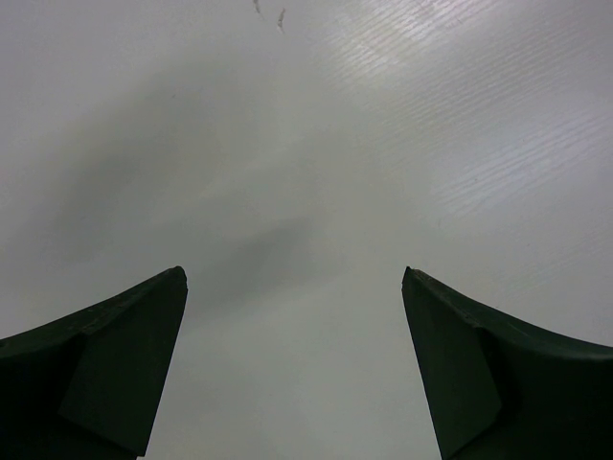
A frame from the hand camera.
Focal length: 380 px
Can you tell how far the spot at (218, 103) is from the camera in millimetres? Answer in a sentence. It's about 226mm away.
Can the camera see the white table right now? yes
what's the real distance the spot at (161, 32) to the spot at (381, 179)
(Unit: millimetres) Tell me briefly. Roughly 158mm.
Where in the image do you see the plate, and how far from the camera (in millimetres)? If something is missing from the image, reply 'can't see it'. can't see it
